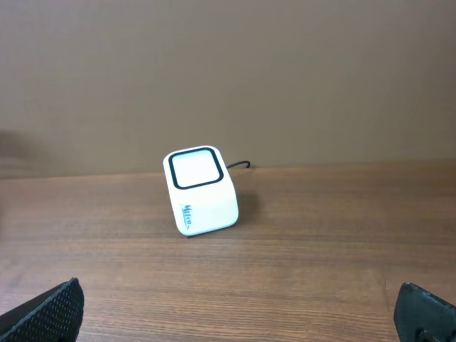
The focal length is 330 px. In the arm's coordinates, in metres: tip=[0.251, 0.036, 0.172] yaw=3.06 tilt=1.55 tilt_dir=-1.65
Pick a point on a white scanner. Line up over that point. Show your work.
White scanner: at (200, 193)
Spot straight below the gripper: below the picture
Error right in the picture ≈ -0.070 m
Error up in the picture ≈ 0.319 m
Picture right, in the arm's axes = (cos(yaw), sin(yaw)) = (cos(3.06), sin(3.06)) = (-0.997, 0.082)
Picture up, in the arm's axes = (-sin(yaw), cos(yaw)) = (-0.082, -0.997)
Move = error right × picture right + error up × picture up = -0.070 × (-0.997, 0.082) + 0.319 × (-0.082, -0.997) = (0.044, -0.324) m
Target = tip + move = (0.251, 0.036) + (0.044, -0.324) = (0.295, -0.288) m
Distance to move = √(0.044² + (-0.324)²) = 0.327 m
Lined up before the move (within 0.02 m)? 0.327 ≥ 0.02, so no
